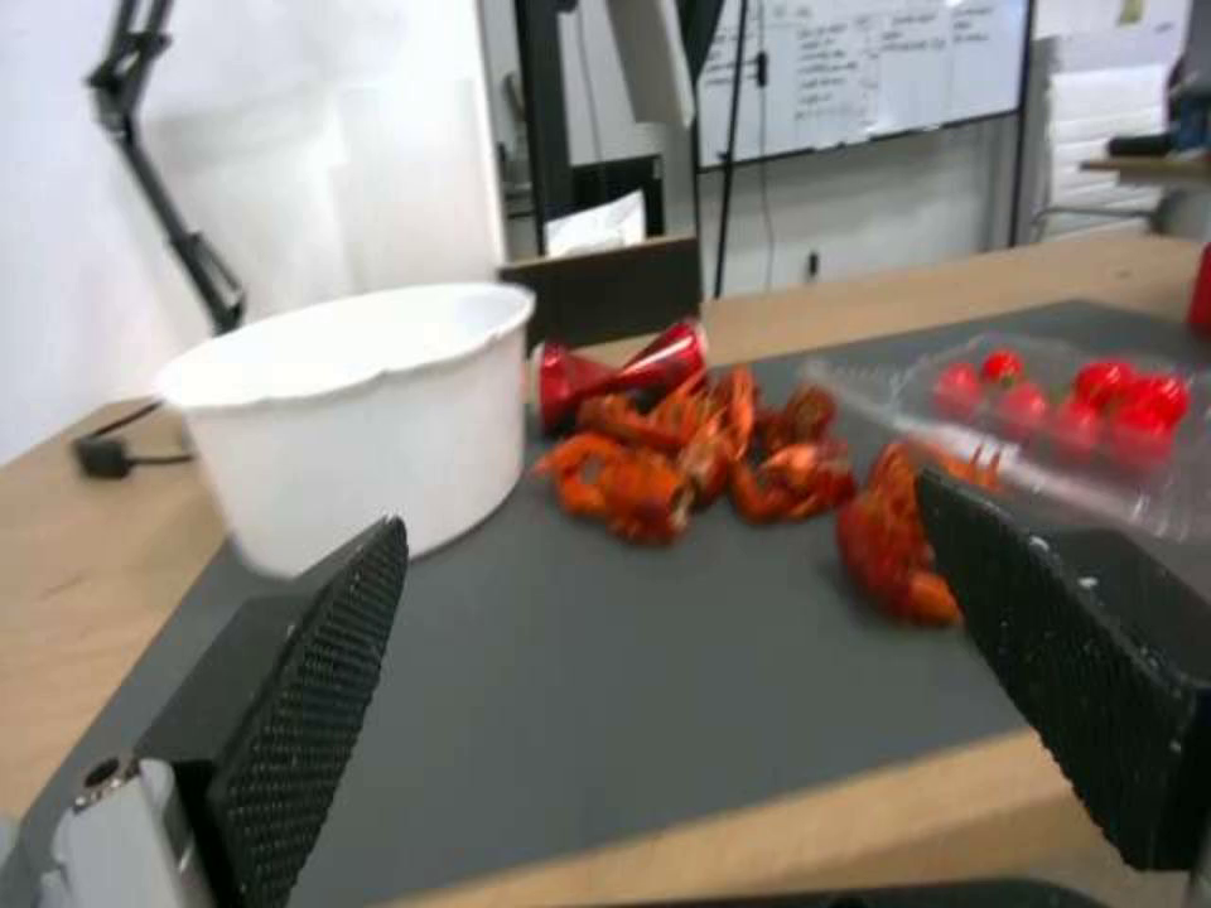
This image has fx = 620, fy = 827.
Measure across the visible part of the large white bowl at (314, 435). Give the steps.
Physical size ≈ 17.7 cm
Edges: (197, 453), (523, 404)
Size in pixels = √((523 − 197)² + (453 − 404)²) = 330 px
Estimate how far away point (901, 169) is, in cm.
281.4
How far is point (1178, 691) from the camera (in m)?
0.066
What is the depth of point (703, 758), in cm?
21.3
